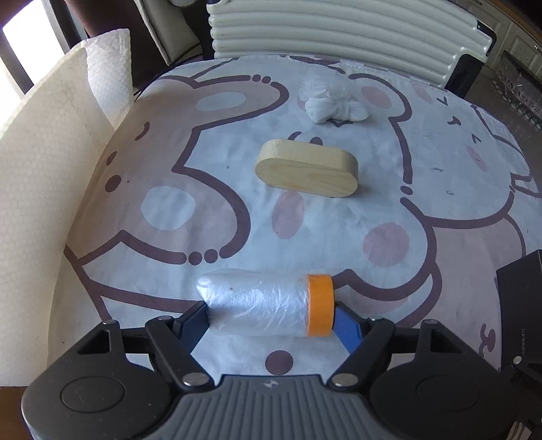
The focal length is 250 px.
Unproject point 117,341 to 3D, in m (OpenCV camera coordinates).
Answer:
(-0.055, 0.033, 0.074)

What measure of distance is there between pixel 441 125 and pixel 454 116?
2.24 inches

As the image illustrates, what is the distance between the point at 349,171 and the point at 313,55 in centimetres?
27.2

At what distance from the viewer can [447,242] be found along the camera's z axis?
0.214 meters

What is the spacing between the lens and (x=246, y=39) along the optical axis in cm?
29.8

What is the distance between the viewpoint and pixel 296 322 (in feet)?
0.463

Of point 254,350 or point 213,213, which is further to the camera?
point 213,213

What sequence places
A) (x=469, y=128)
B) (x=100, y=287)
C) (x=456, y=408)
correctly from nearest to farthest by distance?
(x=456, y=408), (x=100, y=287), (x=469, y=128)

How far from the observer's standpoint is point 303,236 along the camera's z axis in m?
0.218

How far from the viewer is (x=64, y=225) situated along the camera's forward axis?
23.1 cm

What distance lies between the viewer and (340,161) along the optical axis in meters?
0.196

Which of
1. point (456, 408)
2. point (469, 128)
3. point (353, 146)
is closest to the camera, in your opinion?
point (456, 408)

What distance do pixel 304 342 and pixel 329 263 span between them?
0.069m

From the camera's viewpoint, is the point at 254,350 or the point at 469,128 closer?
the point at 254,350

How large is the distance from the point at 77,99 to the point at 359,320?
350 millimetres

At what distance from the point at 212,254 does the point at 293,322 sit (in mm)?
104

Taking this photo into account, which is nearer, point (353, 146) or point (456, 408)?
point (456, 408)

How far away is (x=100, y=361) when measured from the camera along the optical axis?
0.060 meters

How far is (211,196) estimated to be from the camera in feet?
0.770

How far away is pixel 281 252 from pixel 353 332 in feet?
0.365

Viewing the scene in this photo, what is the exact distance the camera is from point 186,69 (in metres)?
0.322

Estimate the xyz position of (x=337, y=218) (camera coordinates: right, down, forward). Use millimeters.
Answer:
(61, -26, 224)

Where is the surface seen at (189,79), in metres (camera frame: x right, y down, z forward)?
(-0.124, -0.259, 0.311)
